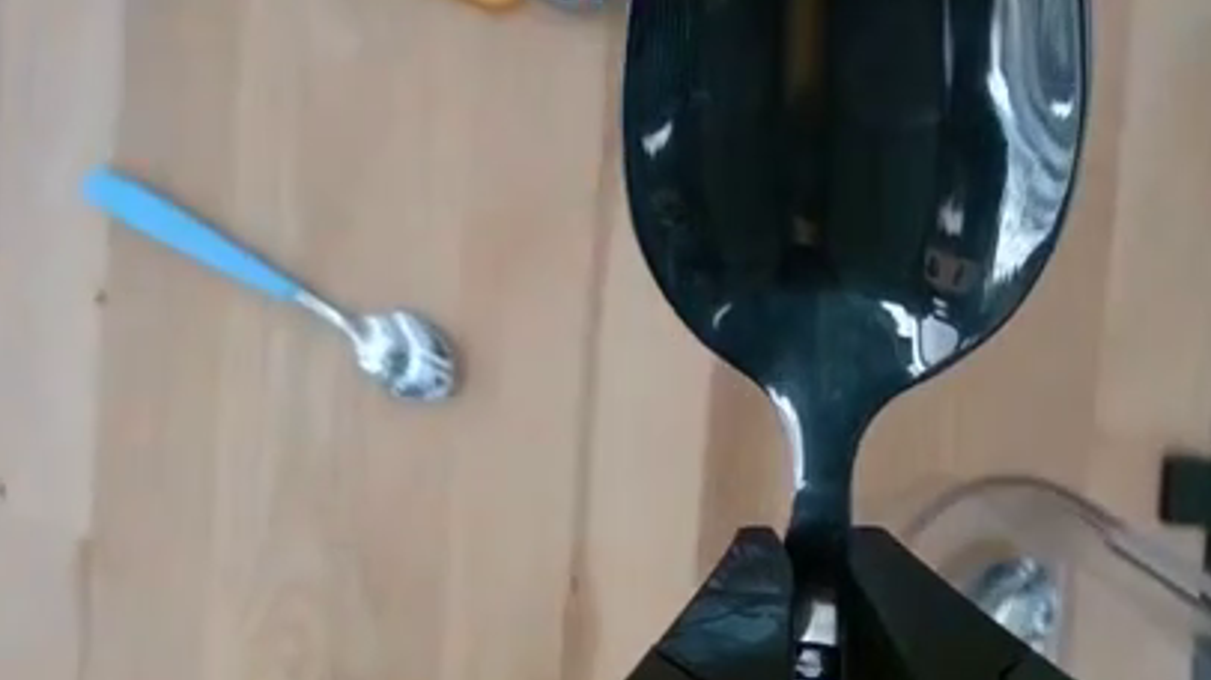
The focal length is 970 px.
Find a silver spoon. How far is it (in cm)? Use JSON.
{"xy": [404, 350], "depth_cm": 35.1}
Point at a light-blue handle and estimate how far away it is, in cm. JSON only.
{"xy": [117, 195], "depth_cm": 35.8}
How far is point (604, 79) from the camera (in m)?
0.356
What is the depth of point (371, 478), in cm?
36.6
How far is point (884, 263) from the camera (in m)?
0.099
